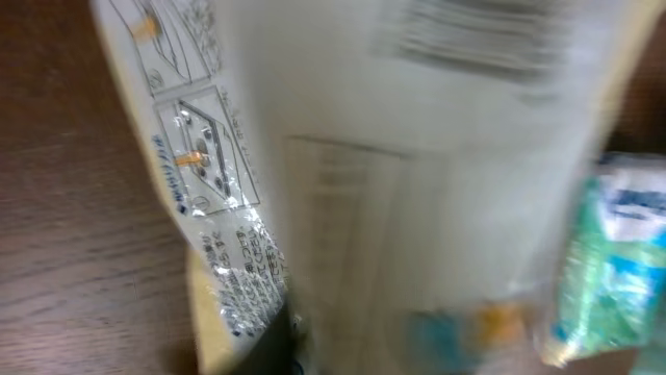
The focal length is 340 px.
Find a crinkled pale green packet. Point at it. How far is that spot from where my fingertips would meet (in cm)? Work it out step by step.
Where the fingertips would meet: at (330, 308), depth ~ 9.5 cm
Crinkled pale green packet: at (614, 269), depth ~ 12.1 cm
Forward = object depth - fingertip depth = 12.1 - 9.5 = 2.6 cm
Right of the fingertips ~ 10.3 cm
Down from the fingertips ~ -0.4 cm
Distance = sqrt(forward**2 + right**2 + down**2) = sqrt(2.6**2 + 10.3**2 + (-0.4)**2) = 10.6 cm
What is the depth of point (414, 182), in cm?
11.8
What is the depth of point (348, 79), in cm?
10.9
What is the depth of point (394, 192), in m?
0.119
